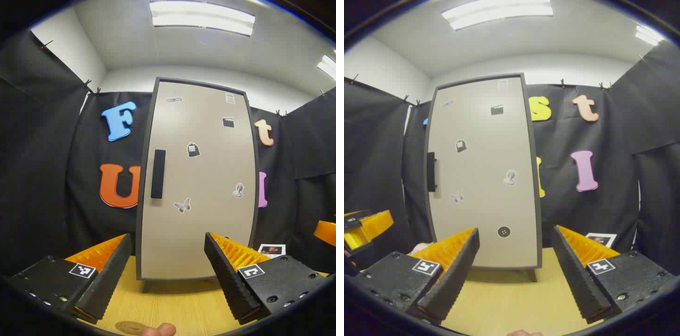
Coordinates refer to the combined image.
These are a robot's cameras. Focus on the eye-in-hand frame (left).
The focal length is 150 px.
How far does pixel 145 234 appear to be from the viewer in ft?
1.232

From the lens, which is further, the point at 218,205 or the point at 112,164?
the point at 112,164

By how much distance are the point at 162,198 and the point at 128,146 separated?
64.5 cm

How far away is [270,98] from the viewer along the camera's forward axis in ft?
4.531

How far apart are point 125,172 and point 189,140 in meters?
0.563

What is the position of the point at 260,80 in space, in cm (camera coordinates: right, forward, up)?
(128.1, 143.3, 139.2)

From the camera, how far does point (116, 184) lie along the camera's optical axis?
86.2 cm

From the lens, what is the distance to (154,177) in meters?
0.398

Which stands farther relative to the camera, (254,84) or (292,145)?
(254,84)

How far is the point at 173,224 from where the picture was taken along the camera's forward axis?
1.274 ft

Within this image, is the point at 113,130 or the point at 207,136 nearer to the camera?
the point at 207,136

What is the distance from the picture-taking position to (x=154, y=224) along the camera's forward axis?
384 mm

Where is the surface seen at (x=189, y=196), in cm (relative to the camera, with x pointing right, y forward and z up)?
(5.9, 40.7, -9.3)

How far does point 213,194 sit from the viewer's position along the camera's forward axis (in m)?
0.414

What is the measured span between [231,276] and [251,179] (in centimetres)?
43.0

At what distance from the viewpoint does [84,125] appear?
92.6 centimetres

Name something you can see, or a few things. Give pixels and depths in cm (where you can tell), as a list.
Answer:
- round brown coaster (130, 326)
- small picture card (272, 250): 53.4 cm
- wooden table (174, 301)
- dark vertical handle (157, 173): 40.2 cm

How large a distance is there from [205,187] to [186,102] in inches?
12.95
